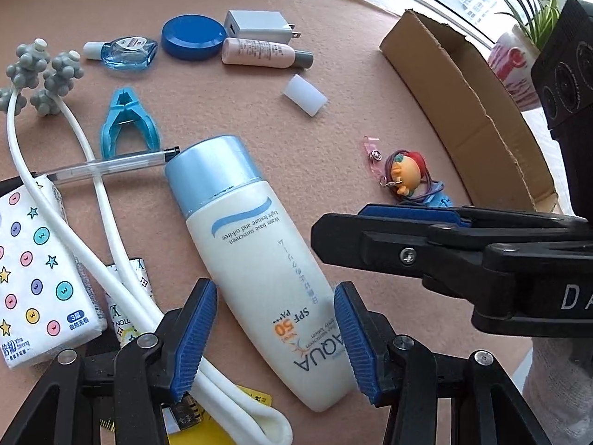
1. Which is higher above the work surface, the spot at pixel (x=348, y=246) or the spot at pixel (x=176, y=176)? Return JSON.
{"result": "spot at pixel (x=348, y=246)"}
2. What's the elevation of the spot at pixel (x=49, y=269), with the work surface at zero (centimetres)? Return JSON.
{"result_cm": 2.8}
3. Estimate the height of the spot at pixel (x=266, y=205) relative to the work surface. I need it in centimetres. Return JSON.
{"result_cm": 2.9}
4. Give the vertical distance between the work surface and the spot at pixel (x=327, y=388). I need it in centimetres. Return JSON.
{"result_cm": 2.0}
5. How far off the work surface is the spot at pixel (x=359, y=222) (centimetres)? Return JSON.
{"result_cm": 6.4}
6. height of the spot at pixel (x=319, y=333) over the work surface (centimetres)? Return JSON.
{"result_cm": 2.6}
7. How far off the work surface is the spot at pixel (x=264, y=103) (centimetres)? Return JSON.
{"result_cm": 0.0}
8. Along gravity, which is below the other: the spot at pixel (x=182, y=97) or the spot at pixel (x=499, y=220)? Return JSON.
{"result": "spot at pixel (x=182, y=97)"}
